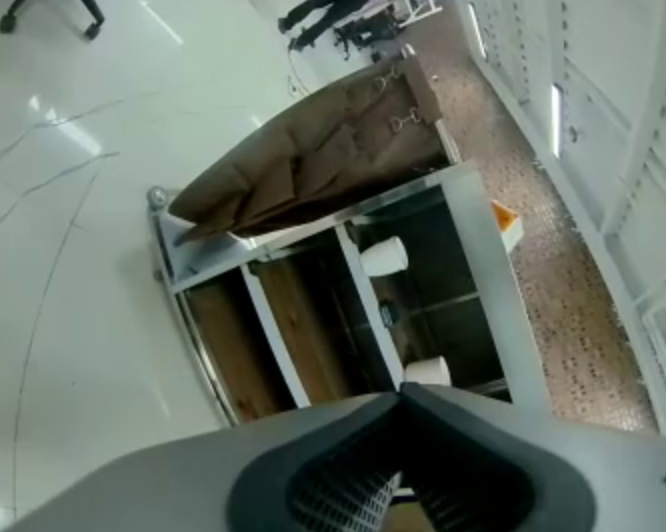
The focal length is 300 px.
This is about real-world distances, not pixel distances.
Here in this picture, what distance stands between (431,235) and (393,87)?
1.807 feet

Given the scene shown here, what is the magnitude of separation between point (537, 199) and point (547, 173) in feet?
1.665

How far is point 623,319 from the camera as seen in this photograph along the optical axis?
103.57 inches

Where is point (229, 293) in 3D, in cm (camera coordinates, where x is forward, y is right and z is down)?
(108.0, -37.0, 9.7)

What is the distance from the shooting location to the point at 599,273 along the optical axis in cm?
298.5

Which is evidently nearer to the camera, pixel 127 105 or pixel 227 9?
pixel 127 105

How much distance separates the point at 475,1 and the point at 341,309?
5642 mm

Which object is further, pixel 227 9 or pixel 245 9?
pixel 245 9

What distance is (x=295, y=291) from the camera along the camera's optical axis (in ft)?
3.131

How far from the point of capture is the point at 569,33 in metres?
2.119

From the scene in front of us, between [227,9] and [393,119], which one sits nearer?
[393,119]

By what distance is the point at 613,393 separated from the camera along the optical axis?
2.536 metres

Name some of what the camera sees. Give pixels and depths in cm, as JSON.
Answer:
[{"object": "shelf", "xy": [357, 277], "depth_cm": 68.5}]

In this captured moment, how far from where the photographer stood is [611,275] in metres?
2.857

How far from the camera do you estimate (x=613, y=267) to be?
2.855m

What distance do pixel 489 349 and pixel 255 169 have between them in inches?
38.06

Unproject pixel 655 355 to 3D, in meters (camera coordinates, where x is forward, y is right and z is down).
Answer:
(2.255, 3.658, 1.162)

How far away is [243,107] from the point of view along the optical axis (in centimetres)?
177.6
